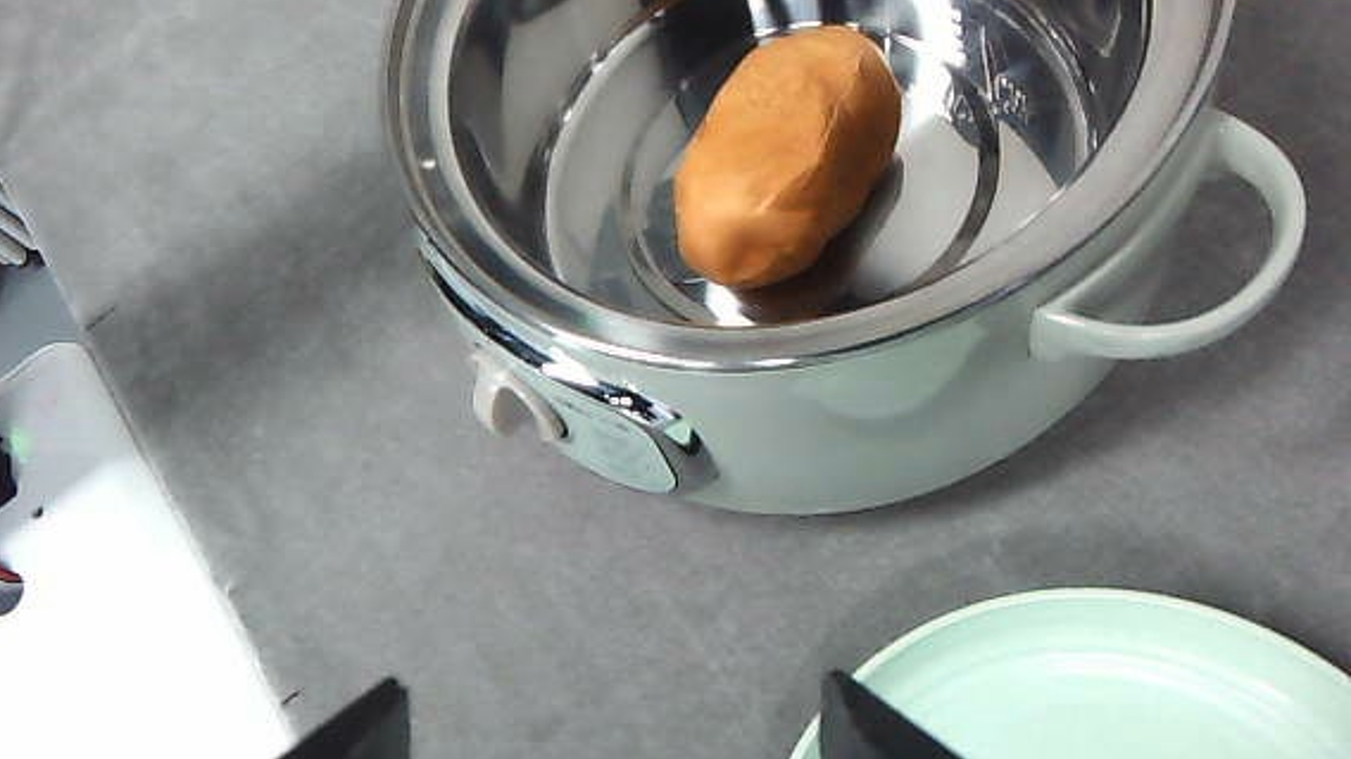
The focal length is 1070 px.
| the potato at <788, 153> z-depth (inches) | 13 |
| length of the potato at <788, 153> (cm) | 9 |
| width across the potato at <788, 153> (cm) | 6 |
